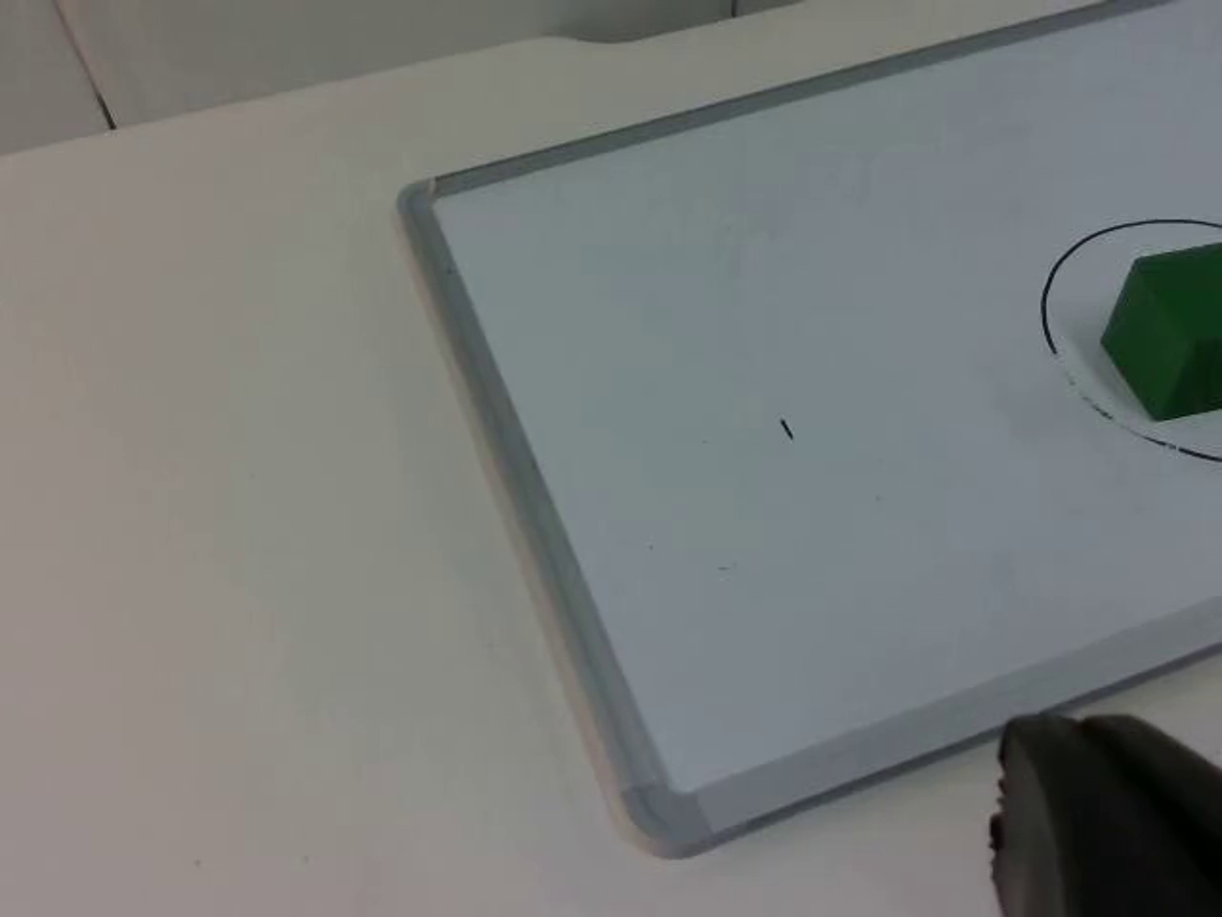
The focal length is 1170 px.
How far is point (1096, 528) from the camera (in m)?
0.47
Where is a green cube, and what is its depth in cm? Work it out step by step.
Pixel: (1165, 329)
Opposite edges: (1161, 255), (1161, 419)
Span in the image = 419 − 255 = 164 px
Actual span ≈ 6.8 cm
Depth = focal length × actual span ÷ span in the image = 1170 × 6.8 ÷ 164 = 48.5 cm
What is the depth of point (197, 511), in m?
0.50
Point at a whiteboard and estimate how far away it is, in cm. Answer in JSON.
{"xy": [854, 507], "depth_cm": 48.3}
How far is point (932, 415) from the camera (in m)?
0.51
